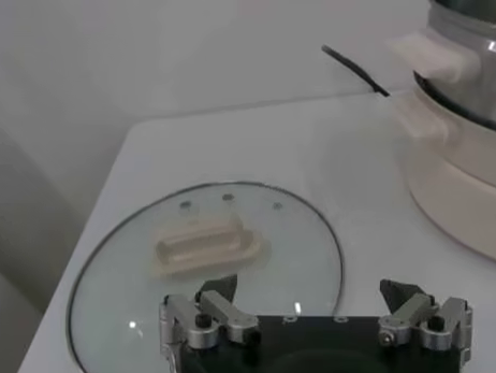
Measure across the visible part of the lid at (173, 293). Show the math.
Actual span ≈ 27.9 cm
Endpoints: (69, 346), (324, 217)
Span in pixels = √((324 − 69)² + (346 − 217)²) = 286 px
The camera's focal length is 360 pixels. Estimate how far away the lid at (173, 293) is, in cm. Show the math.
Depth = focal length × actual span / span in pixels = 360 × 27.9 / 286 = 35.1 cm
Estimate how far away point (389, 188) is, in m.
0.460
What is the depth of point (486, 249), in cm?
35.6
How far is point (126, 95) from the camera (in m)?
0.595
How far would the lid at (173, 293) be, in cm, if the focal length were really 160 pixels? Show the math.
Depth = focal length × actual span / span in pixels = 160 × 27.9 / 286 = 15.6 cm
